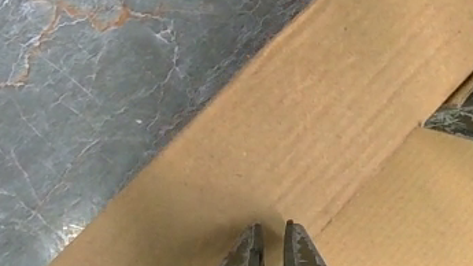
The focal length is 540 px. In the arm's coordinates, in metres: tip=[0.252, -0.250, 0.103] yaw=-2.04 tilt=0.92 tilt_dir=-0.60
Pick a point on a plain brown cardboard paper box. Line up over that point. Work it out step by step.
Plain brown cardboard paper box: pixel (455, 237)
Where the gripper would land: (269, 239)
Offset right in the image ≈ 0.101 m
Offset up in the image ≈ -0.009 m
Image right, in the arm's axes = (cos(yaw), sin(yaw)) = (cos(-2.04), sin(-2.04)) = (-0.452, -0.892)
Image up, in the arm's axes = (-sin(yaw), cos(yaw)) = (0.892, -0.452)
Move = offset right * image right + offset up * image up = 0.101 * (-0.452, -0.892) + (-0.009) * (0.892, -0.452) = (-0.054, -0.086) m
New position = tip + move = (0.252, -0.250) + (-0.054, -0.086) = (0.198, -0.336) m
Distance to move = sqrt((-0.054)^2 + (-0.086)^2) = 0.102 m
Lined up before the move (within 0.02 m)? 0.102 >= 0.02, so no
